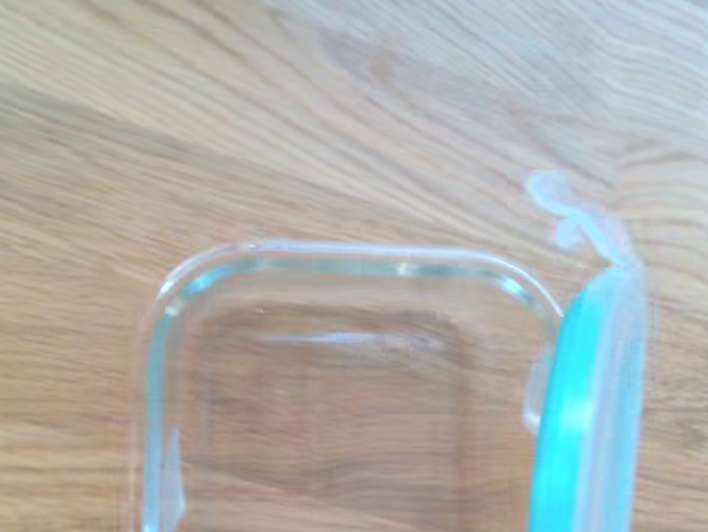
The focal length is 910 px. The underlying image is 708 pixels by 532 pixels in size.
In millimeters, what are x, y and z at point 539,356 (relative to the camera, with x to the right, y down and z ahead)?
(64, 32, 318)

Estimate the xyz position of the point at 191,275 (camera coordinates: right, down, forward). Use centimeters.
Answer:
(-5.3, 0.3, 29.7)

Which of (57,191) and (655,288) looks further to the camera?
(655,288)

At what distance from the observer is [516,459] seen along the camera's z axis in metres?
0.32

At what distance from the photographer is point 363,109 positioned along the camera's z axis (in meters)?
0.31

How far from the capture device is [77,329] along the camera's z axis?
289mm

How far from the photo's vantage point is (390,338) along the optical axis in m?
0.31

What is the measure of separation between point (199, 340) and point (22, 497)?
0.07 meters

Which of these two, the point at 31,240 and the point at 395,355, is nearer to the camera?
the point at 31,240

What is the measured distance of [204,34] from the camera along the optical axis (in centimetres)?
29.9

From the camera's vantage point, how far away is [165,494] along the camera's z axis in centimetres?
29.3

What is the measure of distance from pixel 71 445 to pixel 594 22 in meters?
0.23

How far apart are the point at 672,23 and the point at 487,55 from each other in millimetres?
68

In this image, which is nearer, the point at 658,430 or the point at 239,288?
the point at 239,288

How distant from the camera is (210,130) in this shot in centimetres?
29.9

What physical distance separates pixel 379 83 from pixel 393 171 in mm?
30

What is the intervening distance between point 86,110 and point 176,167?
33 mm

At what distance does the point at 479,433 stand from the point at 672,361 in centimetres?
7.4

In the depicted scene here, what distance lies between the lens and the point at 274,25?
0.996 ft

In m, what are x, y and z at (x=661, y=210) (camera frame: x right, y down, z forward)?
(0.108, -0.019, 0.328)

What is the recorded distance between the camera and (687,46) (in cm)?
33.1
